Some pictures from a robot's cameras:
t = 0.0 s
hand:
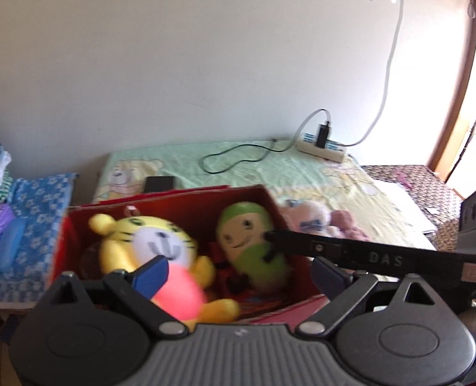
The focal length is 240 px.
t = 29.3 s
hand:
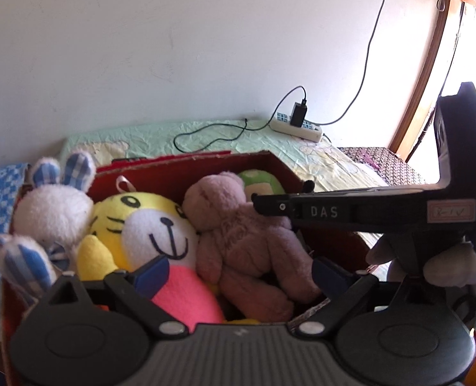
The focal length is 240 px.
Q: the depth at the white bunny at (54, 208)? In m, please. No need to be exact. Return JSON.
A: {"result_m": 0.15}
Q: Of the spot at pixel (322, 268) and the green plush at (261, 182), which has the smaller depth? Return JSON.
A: {"result": "spot at pixel (322, 268)"}
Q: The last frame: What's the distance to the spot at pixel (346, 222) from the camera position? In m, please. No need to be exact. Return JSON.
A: {"result_m": 0.12}
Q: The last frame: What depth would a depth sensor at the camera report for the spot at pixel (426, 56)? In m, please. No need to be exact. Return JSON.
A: {"result_m": 0.93}
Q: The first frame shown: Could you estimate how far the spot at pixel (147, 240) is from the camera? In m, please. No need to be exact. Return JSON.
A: {"result_m": 0.25}
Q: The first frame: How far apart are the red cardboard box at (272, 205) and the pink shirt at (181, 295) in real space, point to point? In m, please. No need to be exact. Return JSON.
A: {"result_m": 0.16}
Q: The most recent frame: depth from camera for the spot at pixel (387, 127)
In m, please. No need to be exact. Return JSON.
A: {"result_m": 1.21}
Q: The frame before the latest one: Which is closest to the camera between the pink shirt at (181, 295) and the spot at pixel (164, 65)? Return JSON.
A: {"result": "pink shirt at (181, 295)"}
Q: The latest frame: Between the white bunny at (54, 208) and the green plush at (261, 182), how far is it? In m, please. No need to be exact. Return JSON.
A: {"result_m": 0.20}
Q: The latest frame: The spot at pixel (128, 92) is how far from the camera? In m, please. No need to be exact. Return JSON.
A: {"result_m": 0.51}
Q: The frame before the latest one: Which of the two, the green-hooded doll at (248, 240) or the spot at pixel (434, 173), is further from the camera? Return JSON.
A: {"result": "spot at pixel (434, 173)"}
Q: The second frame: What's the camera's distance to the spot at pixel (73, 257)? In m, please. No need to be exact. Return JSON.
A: {"result_m": 0.15}
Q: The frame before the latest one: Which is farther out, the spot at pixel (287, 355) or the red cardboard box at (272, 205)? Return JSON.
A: {"result": "red cardboard box at (272, 205)"}
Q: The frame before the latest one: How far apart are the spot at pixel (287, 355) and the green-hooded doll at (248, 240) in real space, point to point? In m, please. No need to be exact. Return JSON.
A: {"result_m": 0.24}
